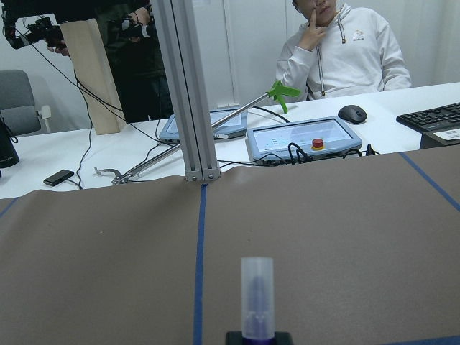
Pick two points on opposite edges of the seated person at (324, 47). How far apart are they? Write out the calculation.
Real span ≈ 52.3 cm
Opposite edges: (280, 52), (396, 39)
Apparent span = √((396 − 280)² + (52 − 39)²) = 117 px
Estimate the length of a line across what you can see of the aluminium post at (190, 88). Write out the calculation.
Real span ≈ 6.1 cm
Opposite edges: (169, 93), (204, 86)
Apparent span = √((204 − 169)² + (93 − 86)²) = 36 px
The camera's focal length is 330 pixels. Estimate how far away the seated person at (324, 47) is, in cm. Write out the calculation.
Distance = focal length × real span ÷ apparent span = 330 × 52.3 ÷ 117 = 147.5 cm
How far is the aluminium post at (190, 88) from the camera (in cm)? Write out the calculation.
Distance = focal length × real span ÷ apparent span = 330 × 6.1 ÷ 36 = 55.9 cm
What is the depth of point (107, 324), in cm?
39.7
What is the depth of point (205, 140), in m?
0.62
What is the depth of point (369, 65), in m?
1.49
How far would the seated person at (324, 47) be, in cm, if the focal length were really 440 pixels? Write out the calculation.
Distance = focal length × real span ÷ apparent span = 440 × 52.3 ÷ 117 = 196.7 cm
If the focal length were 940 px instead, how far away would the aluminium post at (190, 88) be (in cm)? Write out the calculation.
Distance = focal length × real span ÷ apparent span = 940 × 6.1 ÷ 36 = 159.3 cm
